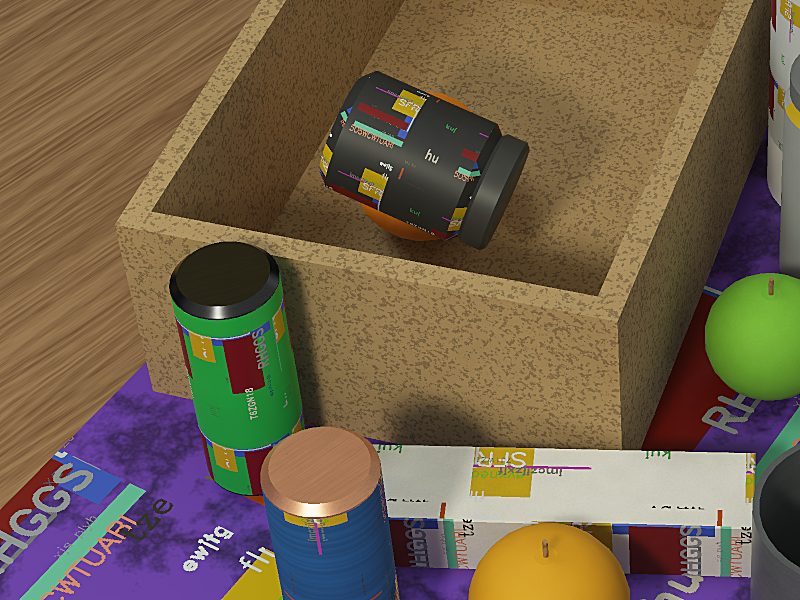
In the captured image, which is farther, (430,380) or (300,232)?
(300,232)

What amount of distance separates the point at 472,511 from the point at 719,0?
0.43 meters

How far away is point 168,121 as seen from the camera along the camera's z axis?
4.691ft

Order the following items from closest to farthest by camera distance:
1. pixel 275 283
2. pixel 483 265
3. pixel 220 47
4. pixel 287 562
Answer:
pixel 287 562 → pixel 275 283 → pixel 483 265 → pixel 220 47

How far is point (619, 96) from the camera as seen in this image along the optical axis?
140.3 cm

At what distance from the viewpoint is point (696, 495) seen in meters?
1.13

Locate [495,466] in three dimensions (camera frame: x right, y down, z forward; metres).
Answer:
(0.046, 0.081, 1.157)

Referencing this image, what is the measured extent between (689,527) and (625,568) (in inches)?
1.73

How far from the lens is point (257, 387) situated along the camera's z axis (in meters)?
1.15

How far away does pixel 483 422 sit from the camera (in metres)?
1.19

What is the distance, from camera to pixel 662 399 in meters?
1.23

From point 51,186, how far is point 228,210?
16.1 cm

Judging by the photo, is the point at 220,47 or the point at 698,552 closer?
the point at 698,552

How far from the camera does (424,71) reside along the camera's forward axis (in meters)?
1.44

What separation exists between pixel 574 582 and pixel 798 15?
341 millimetres

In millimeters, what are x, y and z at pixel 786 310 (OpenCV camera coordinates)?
(192, 5, 1184)

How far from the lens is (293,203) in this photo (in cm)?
136.0

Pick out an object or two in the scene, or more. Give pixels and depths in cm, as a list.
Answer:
- jar (422, 160): 120.3 cm
